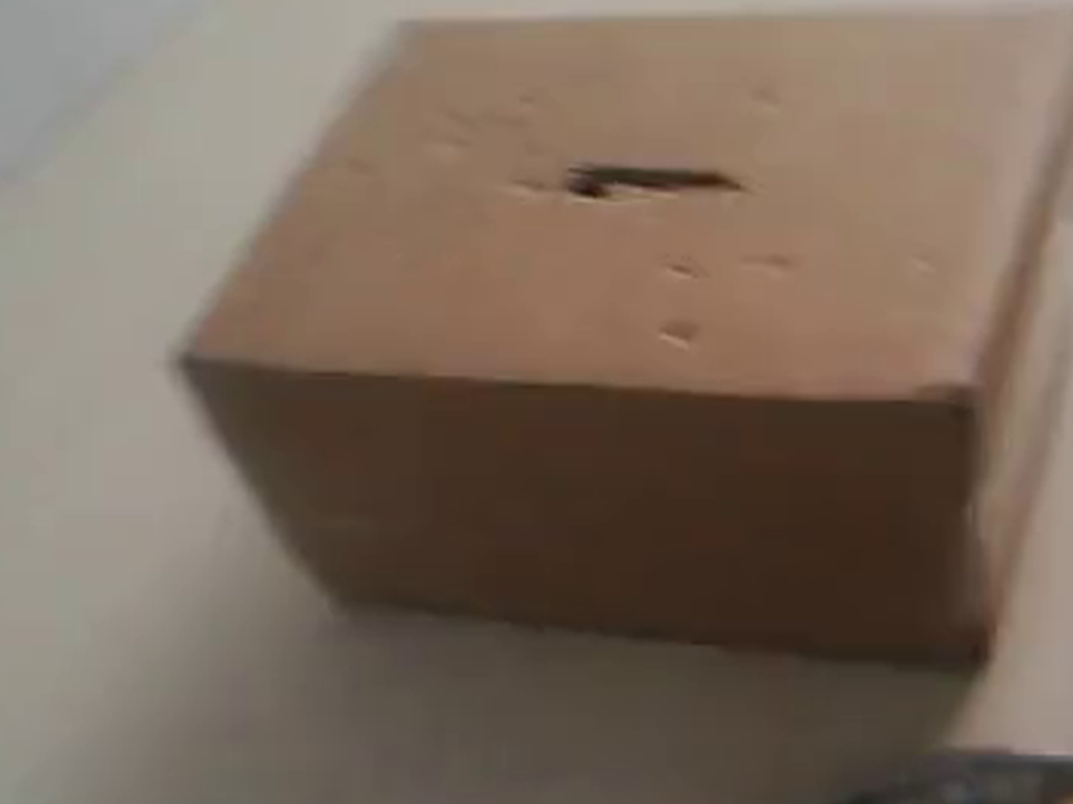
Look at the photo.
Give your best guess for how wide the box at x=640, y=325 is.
8.4 inches
